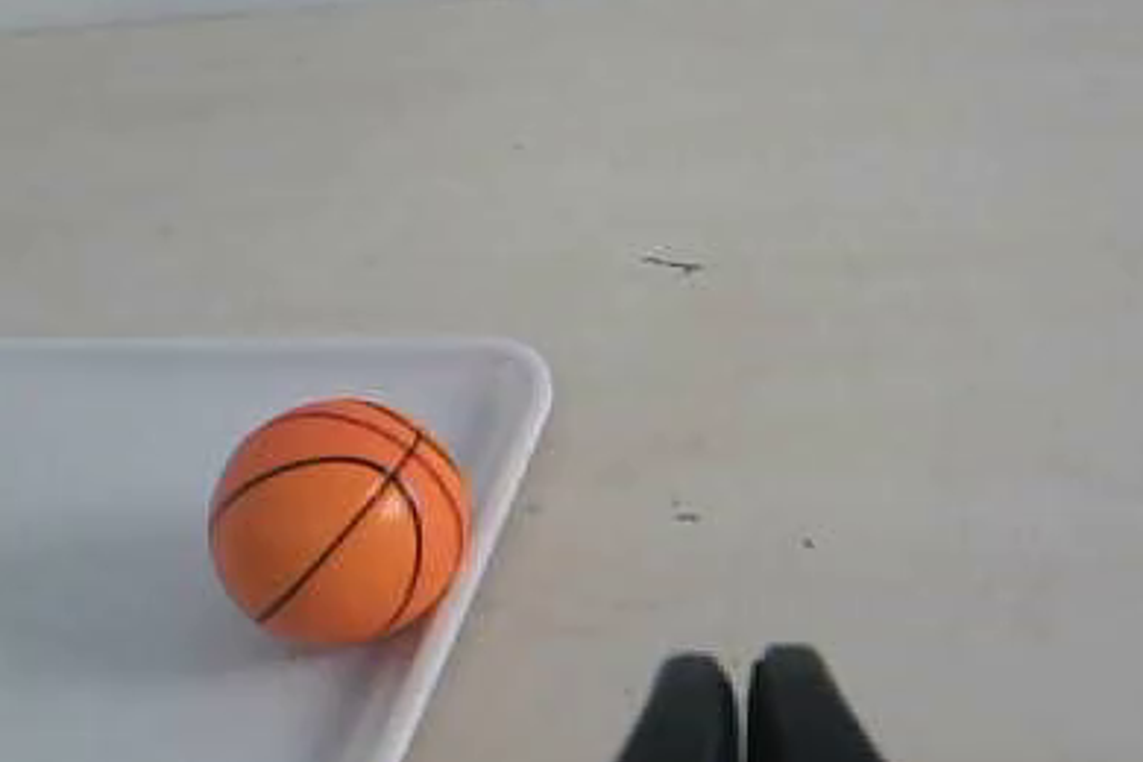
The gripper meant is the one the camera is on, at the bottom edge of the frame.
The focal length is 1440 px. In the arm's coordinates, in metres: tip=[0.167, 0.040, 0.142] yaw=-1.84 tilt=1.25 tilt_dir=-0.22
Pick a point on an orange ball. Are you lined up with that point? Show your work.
Orange ball: at (341, 502)
Where the gripper would land if it went straight down: below the image
Offset right in the image: about -0.104 m
Offset up in the image: about 0.161 m
Image right, in the arm's axes = (cos(yaw), sin(yaw)) = (cos(-1.84), sin(-1.84)) = (-0.266, -0.964)
Image up, in the arm's axes = (-sin(yaw), cos(yaw)) = (0.964, -0.266)
Move = offset right * image right + offset up * image up = -0.104 * (-0.266, -0.964) + 0.161 * (0.964, -0.266) = (0.183, 0.057) m
Goal = tip + move = (0.167, 0.040) + (0.183, 0.057) = (0.350, 0.097) m
Distance to move = sqrt(0.183^2 + 0.057^2) = 0.192 m
Lined up (within 0.02 m)? 0.192 >= 0.02, so no
